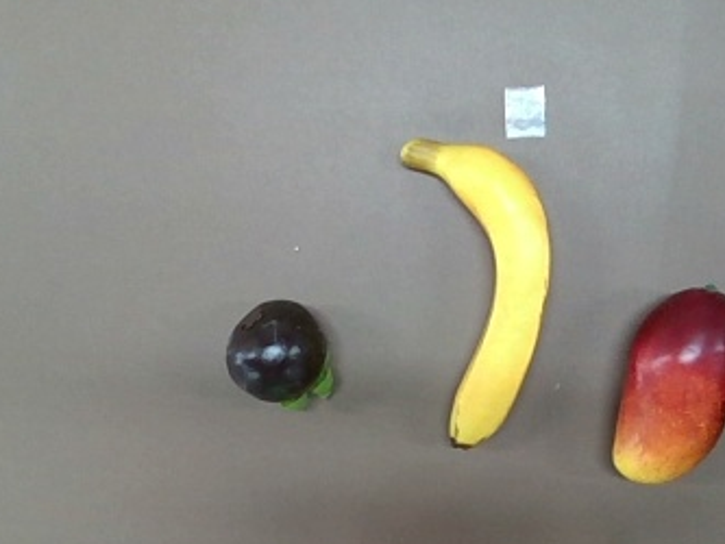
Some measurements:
The picture puts the surface at [11, 373] at a depth of 56.9 centimetres.
The distance from the camera to the surface at [554, 375] is 53.2 centimetres.
Measured point to point, the surface at [564, 77] and the surface at [678, 92] are 6.8 centimetres apart.
